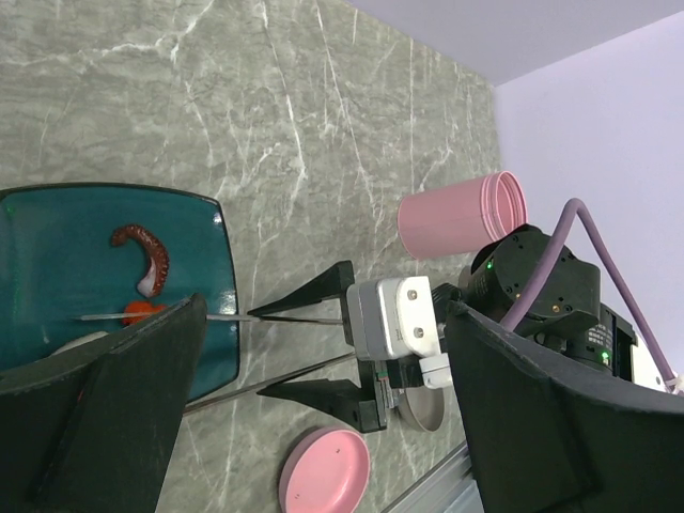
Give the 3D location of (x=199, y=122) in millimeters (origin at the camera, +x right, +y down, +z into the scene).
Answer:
(-139, -135, 411)

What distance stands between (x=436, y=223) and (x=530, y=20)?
45.7 cm

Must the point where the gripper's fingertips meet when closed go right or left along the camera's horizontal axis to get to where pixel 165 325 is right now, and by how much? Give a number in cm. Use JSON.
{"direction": "left", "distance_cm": 4.3}

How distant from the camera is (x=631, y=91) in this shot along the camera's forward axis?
83.5cm

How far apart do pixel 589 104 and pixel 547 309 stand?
85.1 centimetres

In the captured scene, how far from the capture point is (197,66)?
416 mm

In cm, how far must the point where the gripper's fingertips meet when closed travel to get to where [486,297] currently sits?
14.5

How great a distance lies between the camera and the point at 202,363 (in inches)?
14.43

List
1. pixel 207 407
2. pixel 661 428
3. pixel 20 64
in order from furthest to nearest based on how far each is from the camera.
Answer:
1. pixel 207 407
2. pixel 20 64
3. pixel 661 428

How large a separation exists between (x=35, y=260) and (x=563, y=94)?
1.014 m

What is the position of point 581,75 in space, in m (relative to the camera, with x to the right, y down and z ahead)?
(0.519, -0.396, 0.890)

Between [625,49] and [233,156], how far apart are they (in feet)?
2.805

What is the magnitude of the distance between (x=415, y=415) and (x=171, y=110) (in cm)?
49.4

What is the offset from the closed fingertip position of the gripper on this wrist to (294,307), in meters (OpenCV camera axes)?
(-0.029, 0.019, 0.170)

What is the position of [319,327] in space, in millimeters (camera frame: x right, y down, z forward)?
(-26, 81, 496)

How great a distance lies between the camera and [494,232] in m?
0.543

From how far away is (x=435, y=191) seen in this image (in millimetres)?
614

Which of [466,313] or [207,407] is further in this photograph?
[207,407]

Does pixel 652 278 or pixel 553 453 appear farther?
pixel 652 278

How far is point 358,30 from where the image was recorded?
0.620 metres

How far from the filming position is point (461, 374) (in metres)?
0.130

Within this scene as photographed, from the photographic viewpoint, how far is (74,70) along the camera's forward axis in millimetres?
334

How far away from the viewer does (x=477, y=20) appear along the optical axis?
2.359ft

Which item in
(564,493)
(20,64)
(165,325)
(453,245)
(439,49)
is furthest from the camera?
(439,49)

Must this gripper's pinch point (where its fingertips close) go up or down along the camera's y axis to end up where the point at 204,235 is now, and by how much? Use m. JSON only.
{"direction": "up", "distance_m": 0.039}

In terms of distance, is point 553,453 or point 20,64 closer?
point 553,453

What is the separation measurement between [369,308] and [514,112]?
0.949 m
